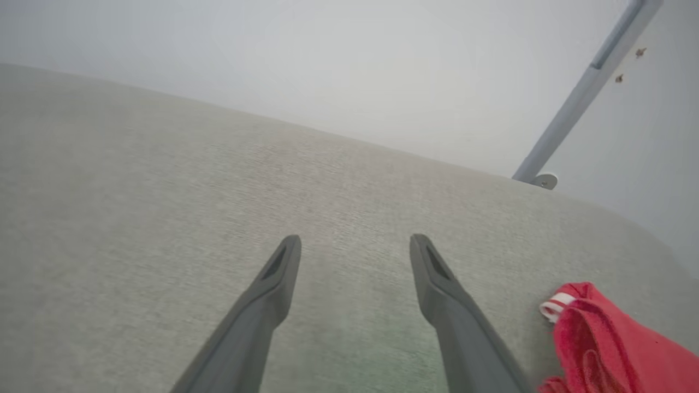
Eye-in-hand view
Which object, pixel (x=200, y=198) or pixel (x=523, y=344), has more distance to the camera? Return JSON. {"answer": "pixel (x=200, y=198)"}
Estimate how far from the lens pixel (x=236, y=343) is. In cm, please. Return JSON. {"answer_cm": 6.6}
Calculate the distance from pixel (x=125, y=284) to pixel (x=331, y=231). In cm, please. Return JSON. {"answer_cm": 15.0}
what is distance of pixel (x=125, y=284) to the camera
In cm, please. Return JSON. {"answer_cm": 17.9}
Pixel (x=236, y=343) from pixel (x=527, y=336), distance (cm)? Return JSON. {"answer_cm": 21.2}
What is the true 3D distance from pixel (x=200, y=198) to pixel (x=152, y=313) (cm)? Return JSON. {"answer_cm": 10.2}
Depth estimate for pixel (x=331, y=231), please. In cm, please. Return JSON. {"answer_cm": 23.3}
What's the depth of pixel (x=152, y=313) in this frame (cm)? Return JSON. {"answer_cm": 16.9}
